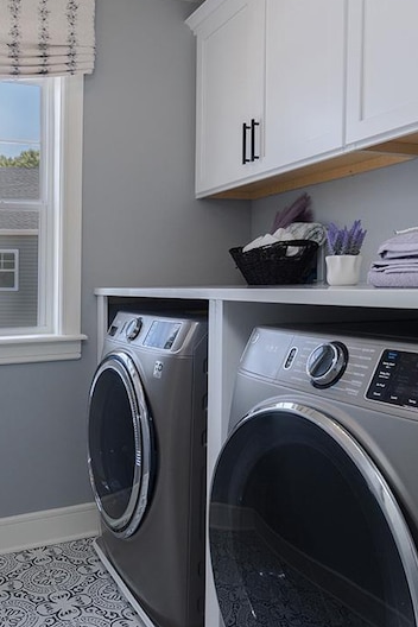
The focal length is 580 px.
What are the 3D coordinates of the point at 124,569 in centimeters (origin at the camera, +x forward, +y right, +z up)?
(195, -29, -88)

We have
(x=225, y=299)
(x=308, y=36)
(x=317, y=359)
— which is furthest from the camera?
(x=308, y=36)

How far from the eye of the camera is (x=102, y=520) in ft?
6.75

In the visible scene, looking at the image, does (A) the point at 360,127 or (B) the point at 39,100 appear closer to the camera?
(A) the point at 360,127

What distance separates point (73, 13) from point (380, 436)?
2149mm

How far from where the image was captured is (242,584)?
1.22 metres

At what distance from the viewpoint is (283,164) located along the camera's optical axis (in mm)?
2047

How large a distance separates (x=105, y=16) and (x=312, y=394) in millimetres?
2073

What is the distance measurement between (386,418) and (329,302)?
0.30 metres

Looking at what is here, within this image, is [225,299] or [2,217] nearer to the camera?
[225,299]

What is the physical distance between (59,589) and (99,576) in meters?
0.16

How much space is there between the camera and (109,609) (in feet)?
6.15

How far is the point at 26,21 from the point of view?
2.22 m

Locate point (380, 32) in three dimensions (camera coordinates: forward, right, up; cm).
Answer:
(162, 46, 76)

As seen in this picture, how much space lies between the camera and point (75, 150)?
2.37 meters

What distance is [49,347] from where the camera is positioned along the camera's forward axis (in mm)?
2355

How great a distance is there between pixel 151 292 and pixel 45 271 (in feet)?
2.49

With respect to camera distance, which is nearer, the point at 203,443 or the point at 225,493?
the point at 225,493

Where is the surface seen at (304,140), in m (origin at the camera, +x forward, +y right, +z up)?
(1.93, 0.31, 0.56)

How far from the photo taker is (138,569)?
1.82 m

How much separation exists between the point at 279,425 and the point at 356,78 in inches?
43.6

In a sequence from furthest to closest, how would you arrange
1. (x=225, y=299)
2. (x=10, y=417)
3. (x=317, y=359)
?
(x=10, y=417)
(x=225, y=299)
(x=317, y=359)

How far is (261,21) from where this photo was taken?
2.12 metres
